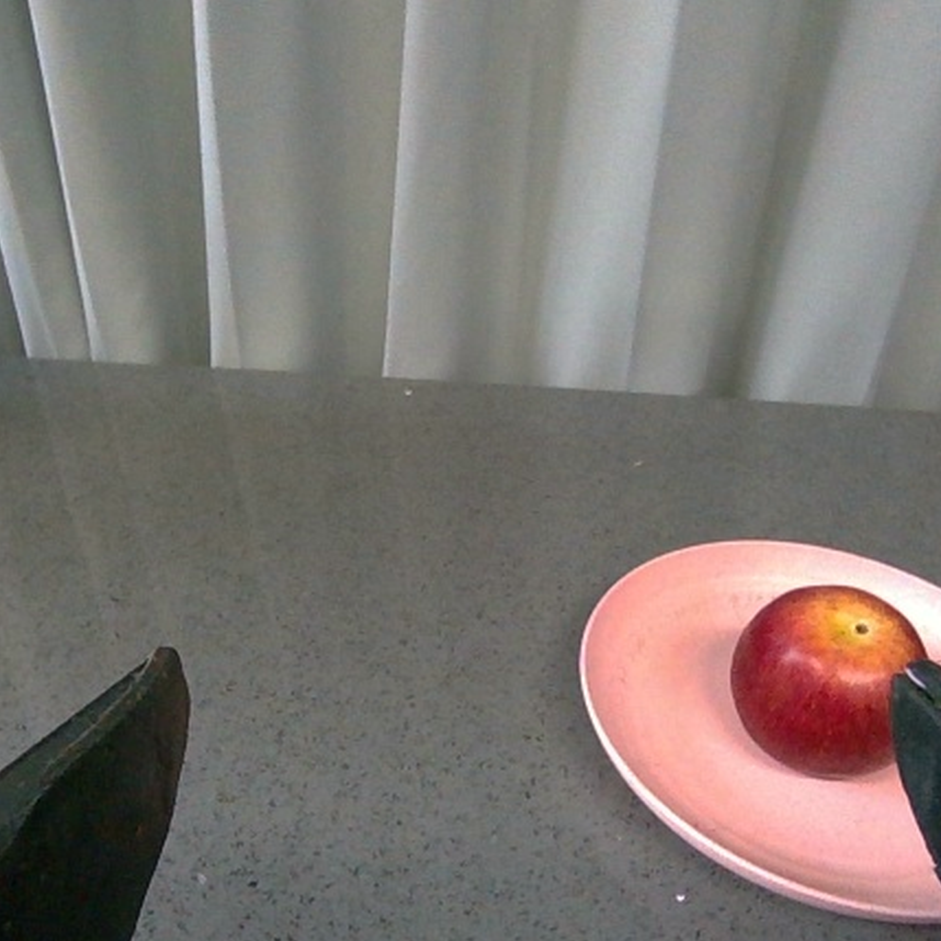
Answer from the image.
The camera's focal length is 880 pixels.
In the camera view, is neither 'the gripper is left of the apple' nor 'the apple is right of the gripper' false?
yes

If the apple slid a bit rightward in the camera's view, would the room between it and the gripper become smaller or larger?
larger

